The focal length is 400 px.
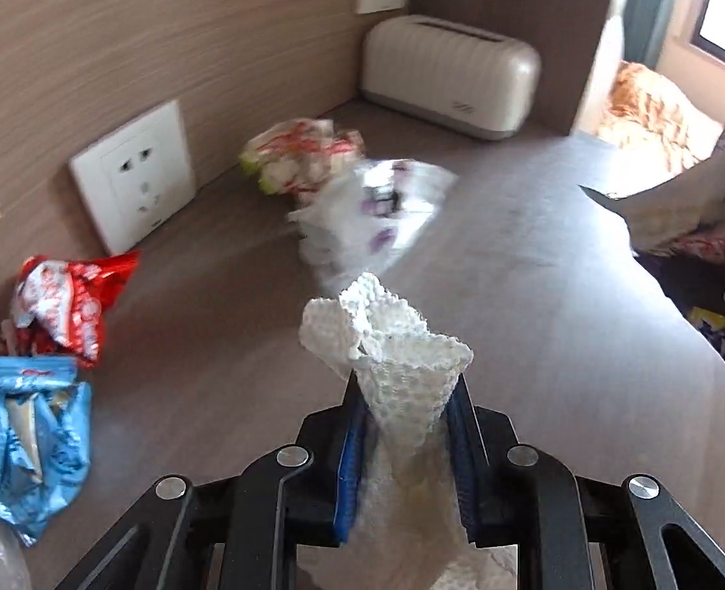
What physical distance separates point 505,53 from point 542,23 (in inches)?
3.62

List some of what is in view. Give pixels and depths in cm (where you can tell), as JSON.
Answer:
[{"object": "red-green-white wrapper", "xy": [296, 152], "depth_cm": 25.4}, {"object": "crumpled white paper towel", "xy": [401, 364]}, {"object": "brown tabletop", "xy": [564, 306], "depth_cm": 23.3}, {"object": "cream toaster-like box", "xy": [450, 74], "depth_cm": 32.7}, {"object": "red wrapper", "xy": [65, 306], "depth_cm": 16.1}, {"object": "blue wrapper", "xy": [23, 436]}]

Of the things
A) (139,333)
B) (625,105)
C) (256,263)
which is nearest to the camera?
(139,333)

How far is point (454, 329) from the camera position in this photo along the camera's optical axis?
0.724 feet

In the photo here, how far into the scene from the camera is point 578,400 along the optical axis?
7.50 inches

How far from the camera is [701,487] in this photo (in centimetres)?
14.8

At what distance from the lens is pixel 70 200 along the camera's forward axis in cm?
20.2

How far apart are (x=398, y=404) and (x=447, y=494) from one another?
2.9cm

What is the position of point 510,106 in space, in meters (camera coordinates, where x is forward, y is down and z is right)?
(0.326, -0.176, 0.135)

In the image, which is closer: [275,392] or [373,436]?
[373,436]

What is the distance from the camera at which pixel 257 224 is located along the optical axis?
0.898ft

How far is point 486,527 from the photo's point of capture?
0.061 metres

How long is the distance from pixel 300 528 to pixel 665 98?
1.855 metres

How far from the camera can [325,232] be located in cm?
21.1

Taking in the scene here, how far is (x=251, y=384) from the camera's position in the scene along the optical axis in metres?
0.196

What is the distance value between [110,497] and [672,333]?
14.01 inches

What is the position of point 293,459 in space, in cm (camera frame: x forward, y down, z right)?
(7.7, 3.4, -1.5)

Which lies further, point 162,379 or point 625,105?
point 625,105
